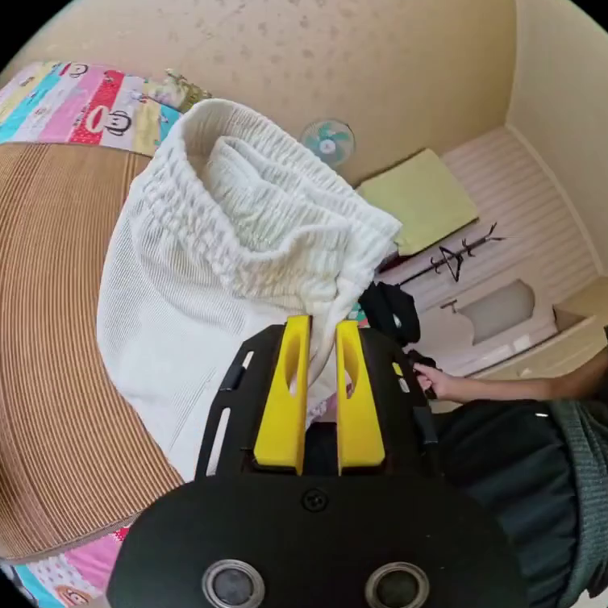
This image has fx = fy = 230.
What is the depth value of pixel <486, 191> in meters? Approx. 1.69 m
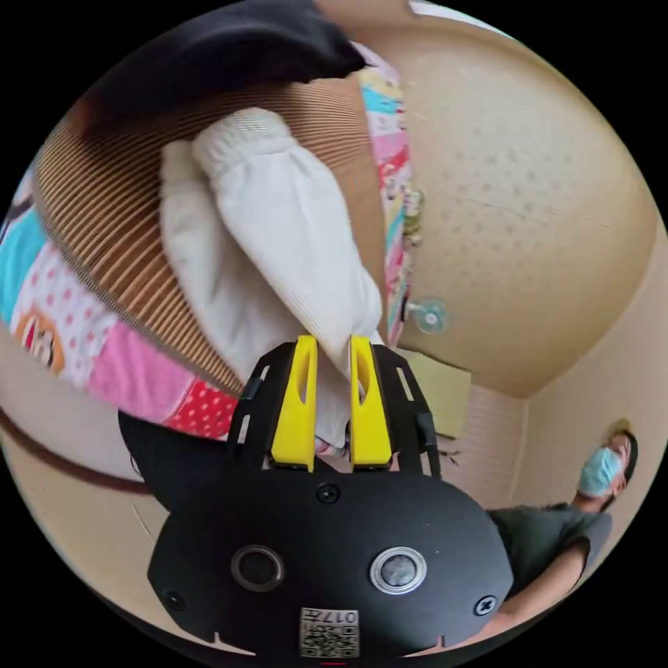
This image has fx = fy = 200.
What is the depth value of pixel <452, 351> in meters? Approx. 2.06 m
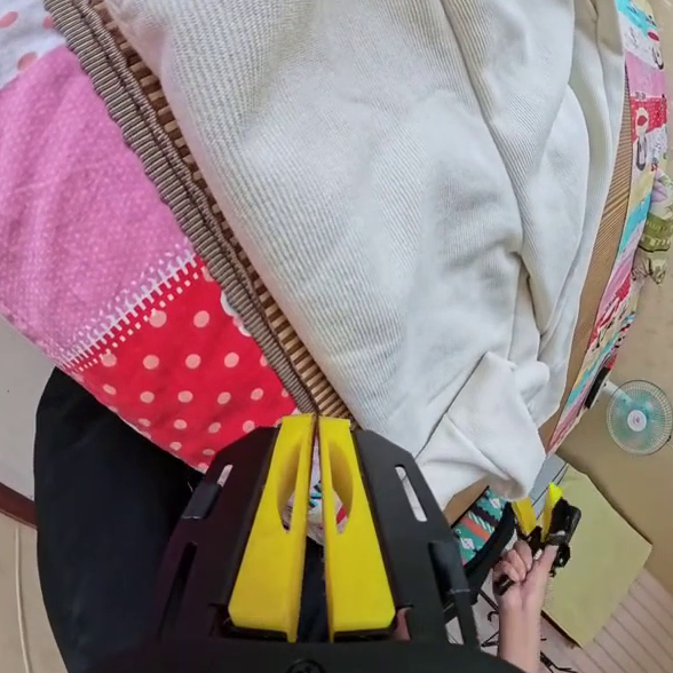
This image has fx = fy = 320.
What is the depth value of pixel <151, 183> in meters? Approx. 0.10 m
